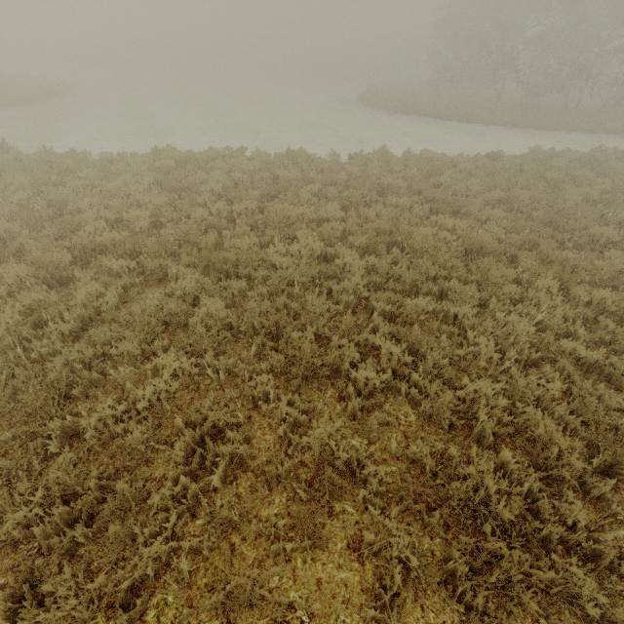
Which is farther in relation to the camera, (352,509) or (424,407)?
(424,407)

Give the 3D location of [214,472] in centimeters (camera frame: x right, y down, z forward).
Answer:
(-112, 184, 358)

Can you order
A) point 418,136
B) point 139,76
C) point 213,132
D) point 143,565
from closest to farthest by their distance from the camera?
point 143,565, point 213,132, point 418,136, point 139,76

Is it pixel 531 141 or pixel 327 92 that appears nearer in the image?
pixel 531 141

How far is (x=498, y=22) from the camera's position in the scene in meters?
29.0

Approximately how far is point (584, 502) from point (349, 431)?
8.92 feet

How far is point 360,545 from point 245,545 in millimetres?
1141

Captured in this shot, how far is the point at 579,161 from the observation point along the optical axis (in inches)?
586

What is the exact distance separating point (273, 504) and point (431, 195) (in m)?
9.23

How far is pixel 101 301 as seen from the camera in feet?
17.1

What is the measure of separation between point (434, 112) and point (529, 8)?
1327 cm

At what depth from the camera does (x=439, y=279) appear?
657 cm

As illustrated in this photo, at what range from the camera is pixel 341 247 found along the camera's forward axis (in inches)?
283

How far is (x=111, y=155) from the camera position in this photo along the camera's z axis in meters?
11.5

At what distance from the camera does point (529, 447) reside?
4012mm

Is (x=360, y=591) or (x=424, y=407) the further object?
(x=424, y=407)

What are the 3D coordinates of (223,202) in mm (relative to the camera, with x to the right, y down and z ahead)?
(-2340, -2909, 8273)

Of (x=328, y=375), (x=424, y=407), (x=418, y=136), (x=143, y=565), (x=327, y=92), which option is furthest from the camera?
(x=327, y=92)

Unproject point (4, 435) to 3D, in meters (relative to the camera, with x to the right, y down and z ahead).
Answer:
(-3.46, 1.39, 3.51)

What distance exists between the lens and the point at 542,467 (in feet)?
12.1
